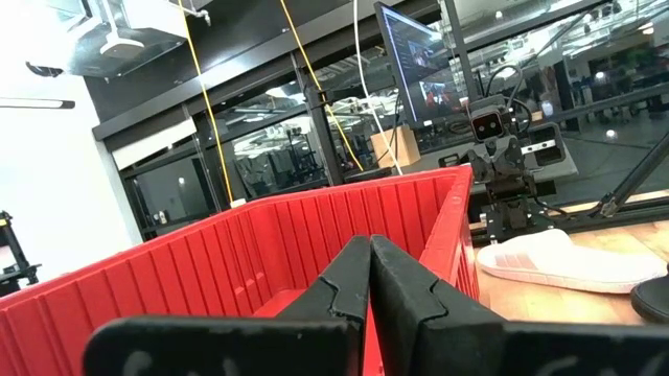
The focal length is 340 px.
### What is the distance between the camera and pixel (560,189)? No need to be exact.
Roughly 0.94 m

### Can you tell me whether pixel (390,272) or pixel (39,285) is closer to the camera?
Pixel (390,272)

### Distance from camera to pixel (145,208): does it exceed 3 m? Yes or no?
Yes

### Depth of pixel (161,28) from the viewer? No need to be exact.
Roughly 2.96 m

